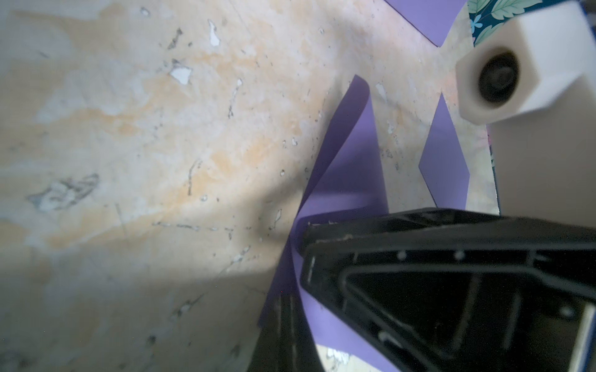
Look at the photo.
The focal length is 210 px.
Seen from the camera, the spot at pixel <330, 92> lies at a depth of 132mm.
In camera coordinates, the spot at pixel <193, 158> has a depth of 81mm.
Of the spot at pixel <86, 256> and the spot at pixel <334, 78>, the camera is closer to the spot at pixel <86, 256>.
For the spot at pixel <122, 315> versus the spot at pixel <479, 19>, closer to the camera is the spot at pixel <122, 315>.
From the viewpoint of this photo, the spot at pixel <534, 82> is 71mm away.
Between the spot at pixel <122, 315> and the spot at pixel <193, 158>, the distance is 53mm.
